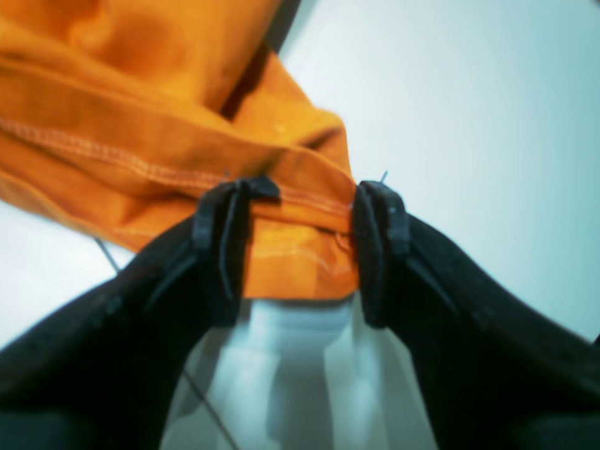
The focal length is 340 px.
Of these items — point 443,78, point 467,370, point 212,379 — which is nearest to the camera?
point 467,370

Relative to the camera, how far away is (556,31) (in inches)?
7.43

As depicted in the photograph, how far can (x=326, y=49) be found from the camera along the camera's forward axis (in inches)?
5.76

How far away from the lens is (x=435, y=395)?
0.07m

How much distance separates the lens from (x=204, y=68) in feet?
0.35

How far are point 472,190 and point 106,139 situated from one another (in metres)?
0.14

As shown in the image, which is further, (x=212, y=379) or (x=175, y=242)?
(x=212, y=379)

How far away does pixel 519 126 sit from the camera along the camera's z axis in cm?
16.8

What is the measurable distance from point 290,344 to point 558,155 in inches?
6.56

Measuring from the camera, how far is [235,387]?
11.7cm

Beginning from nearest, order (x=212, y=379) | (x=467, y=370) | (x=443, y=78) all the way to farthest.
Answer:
(x=467, y=370)
(x=212, y=379)
(x=443, y=78)

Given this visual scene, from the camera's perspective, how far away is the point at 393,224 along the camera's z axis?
3.08 inches

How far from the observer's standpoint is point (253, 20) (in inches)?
4.50

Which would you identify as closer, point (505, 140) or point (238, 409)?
point (238, 409)

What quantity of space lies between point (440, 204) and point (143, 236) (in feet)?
0.39

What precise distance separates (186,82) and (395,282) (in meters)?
0.09

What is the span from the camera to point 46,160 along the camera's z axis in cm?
9.9

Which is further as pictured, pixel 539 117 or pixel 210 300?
pixel 539 117

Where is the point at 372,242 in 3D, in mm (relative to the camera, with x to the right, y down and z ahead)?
(18, 4, 85)

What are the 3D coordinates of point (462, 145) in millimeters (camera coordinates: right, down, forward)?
(75, -37, 156)

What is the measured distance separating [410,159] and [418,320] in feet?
0.29

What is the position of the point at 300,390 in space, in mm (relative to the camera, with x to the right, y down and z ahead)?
(0, 60, 122)

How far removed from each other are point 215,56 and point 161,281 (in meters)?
0.07
